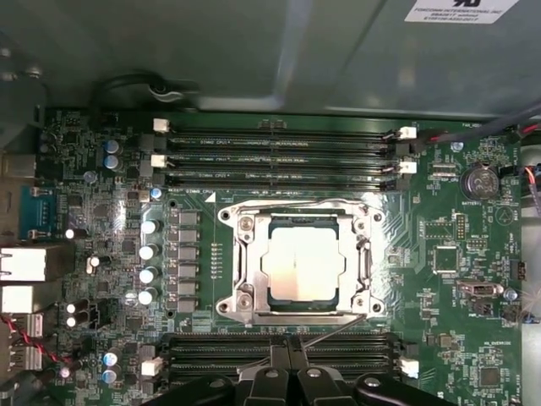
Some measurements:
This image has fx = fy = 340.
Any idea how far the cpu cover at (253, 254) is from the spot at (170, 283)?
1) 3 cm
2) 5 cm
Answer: 2)
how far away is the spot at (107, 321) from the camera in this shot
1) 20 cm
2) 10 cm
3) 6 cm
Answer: 1)
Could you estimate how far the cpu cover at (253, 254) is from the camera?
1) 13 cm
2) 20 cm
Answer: 2)
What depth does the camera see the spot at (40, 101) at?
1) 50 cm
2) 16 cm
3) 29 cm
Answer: 2)
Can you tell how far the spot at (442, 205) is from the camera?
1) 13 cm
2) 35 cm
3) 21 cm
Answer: 3)
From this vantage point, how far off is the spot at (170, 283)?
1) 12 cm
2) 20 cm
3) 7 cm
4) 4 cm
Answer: 2)
